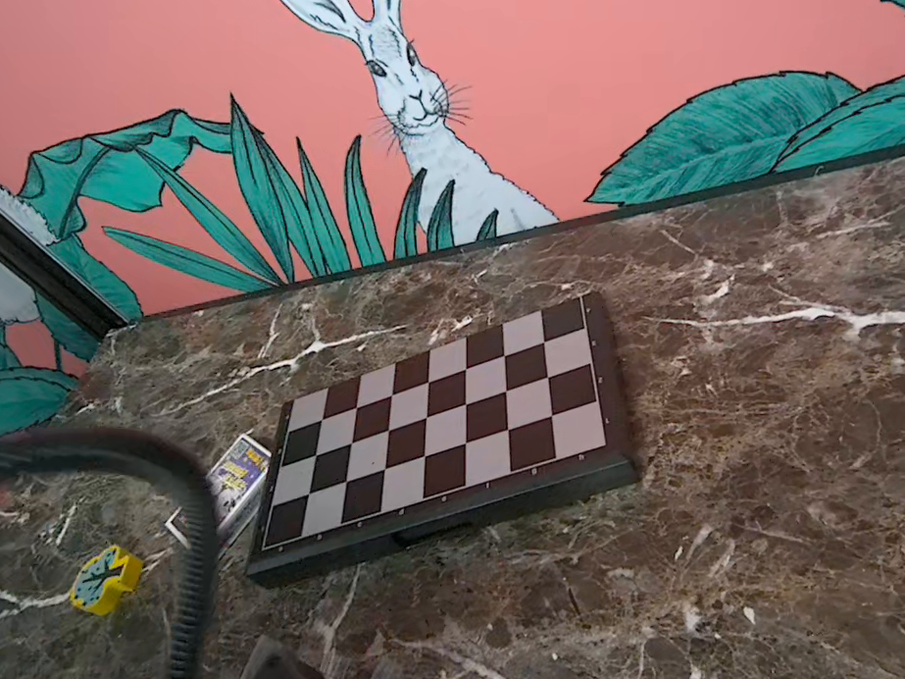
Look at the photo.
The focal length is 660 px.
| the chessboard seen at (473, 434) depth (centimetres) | 45.8 |
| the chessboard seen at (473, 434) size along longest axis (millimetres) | 274 |
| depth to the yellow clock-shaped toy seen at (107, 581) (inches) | 20.7 |
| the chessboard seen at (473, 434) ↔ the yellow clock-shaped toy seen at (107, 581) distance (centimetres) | 32.9 |
